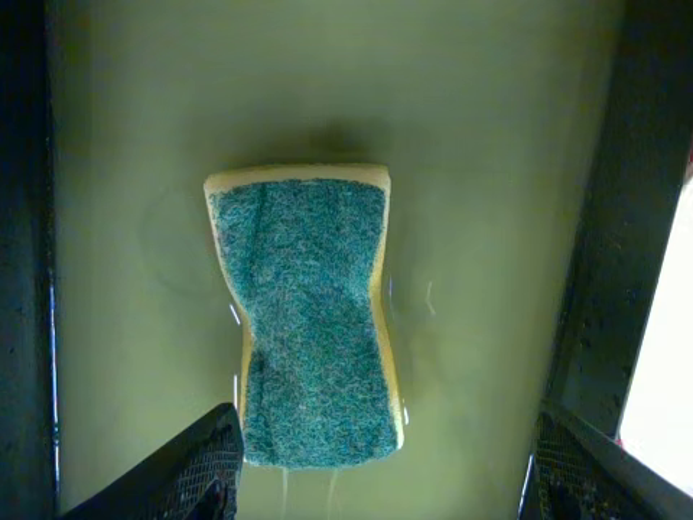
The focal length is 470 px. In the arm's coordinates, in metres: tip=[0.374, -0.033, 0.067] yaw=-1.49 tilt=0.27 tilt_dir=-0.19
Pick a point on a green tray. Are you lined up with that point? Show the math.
Green tray: pixel (491, 217)
Going straight down, the gripper lands at: (376, 340)
Offset right in the image ~ 0.040 m
Offset up in the image ~ 0.035 m
Image right, in the arm's axes = (cos(yaw), sin(yaw)) = (cos(-1.49), sin(-1.49)) = (0.081, -0.997)
Image up, in the arm's axes = (-sin(yaw), cos(yaw)) = (0.997, 0.081)
Move = offset right * image right + offset up * image up = 0.040 * (0.081, -0.997) + 0.035 * (0.997, 0.081) = (0.038, -0.037) m
New position = tip + move = (0.374, -0.033) + (0.038, -0.037) = (0.412, -0.070) m
Distance to move = sqrt(0.038**2 + (-0.037)**2) = 0.053 m
Lined up (within 0.02 m)? 0.053 >= 0.02, so no
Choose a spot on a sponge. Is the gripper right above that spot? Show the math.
Sponge: pixel (311, 309)
Going straight down, the gripper lands at: (376, 340)
Offset right in the image ~ -0.020 m
Offset up in the image ~ 0.010 m
Image right, in the arm's axes = (cos(yaw), sin(yaw)) = (cos(-1.49), sin(-1.49)) = (0.081, -0.997)
Image up, in the arm's axes = (-sin(yaw), cos(yaw)) = (0.997, 0.081)
Move = offset right * image right + offset up * image up = -0.020 * (0.081, -0.997) + 0.010 * (0.997, 0.081) = (0.008, 0.021) m
New position = tip + move = (0.374, -0.033) + (0.008, 0.021) = (0.382, -0.012) m
Distance to move = sqrt(0.008**2 + 0.021**2) = 0.022 m
Lined up (within 0.02 m)? 0.022 >= 0.02, so no
